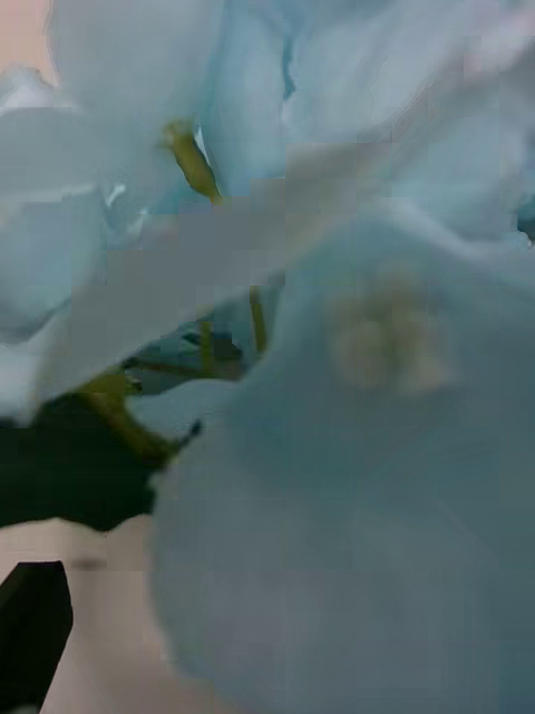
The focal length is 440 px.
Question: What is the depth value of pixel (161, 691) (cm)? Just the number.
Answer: 11.9

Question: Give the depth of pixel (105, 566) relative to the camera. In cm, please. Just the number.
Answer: 11.8

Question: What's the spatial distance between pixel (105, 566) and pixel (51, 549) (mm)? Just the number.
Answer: 15

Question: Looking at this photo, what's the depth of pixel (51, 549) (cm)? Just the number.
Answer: 11.7

